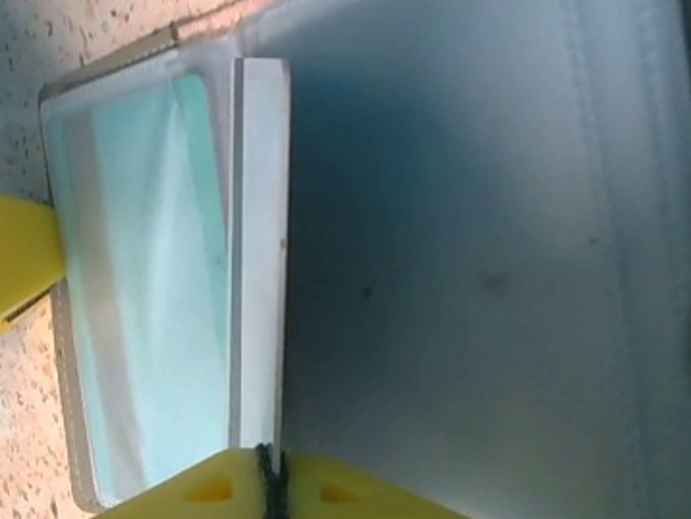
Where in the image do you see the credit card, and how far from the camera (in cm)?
(261, 267), 9.2 cm

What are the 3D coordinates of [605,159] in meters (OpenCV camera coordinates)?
(0.030, -0.012, 0.089)

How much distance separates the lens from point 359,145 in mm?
112

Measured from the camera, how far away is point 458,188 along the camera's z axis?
0.102 meters

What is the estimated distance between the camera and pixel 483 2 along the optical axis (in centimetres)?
9.6

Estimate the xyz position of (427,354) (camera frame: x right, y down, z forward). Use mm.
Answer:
(11, 13, 109)

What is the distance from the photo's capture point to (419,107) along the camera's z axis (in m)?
0.104

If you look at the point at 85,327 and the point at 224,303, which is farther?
the point at 85,327

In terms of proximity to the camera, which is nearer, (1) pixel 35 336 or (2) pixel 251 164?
(2) pixel 251 164

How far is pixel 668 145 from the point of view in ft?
0.279

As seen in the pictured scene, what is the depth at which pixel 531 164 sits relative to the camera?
0.311 feet

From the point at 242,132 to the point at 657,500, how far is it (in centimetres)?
6.5

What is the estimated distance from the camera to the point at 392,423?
4.54 inches

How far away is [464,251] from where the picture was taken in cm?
10.3

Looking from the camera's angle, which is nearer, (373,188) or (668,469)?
(668,469)

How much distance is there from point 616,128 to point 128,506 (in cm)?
6.7

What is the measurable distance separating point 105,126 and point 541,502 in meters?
0.109

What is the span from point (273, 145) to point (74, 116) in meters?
0.091
